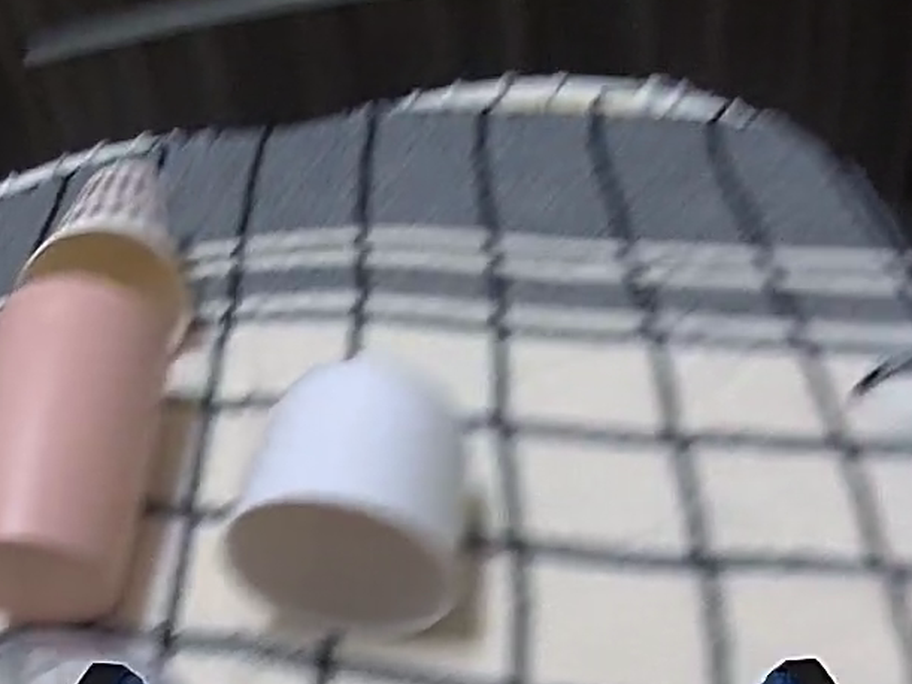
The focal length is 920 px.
[INFO] the white cup at (344, 533) real width: 6 centimeters.
[INFO] measured depth of the white cup at (344, 533): 24 centimeters.
